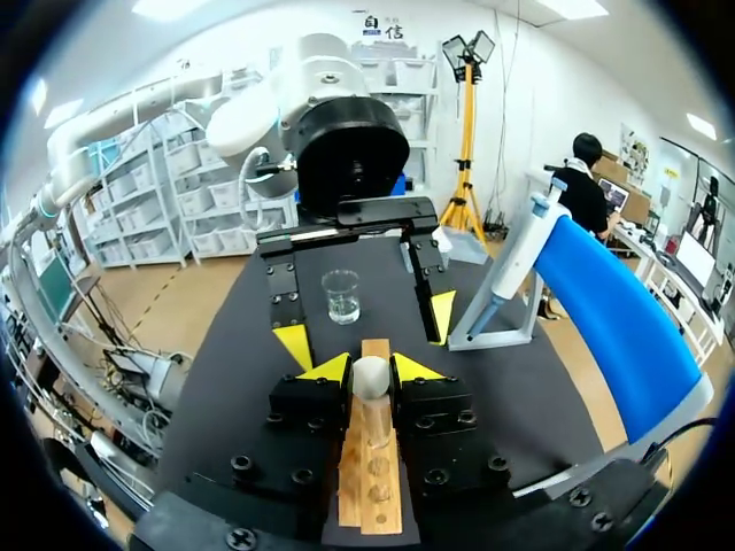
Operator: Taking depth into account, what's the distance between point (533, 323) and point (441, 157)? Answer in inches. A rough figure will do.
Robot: 84in
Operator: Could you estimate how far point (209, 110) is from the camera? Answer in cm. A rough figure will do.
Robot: 37cm
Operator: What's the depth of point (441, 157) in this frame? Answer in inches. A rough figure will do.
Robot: 82in
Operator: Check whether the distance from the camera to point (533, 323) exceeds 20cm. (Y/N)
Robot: Y
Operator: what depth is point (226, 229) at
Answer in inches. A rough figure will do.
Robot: 75in
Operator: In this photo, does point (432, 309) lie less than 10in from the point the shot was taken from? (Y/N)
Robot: Y
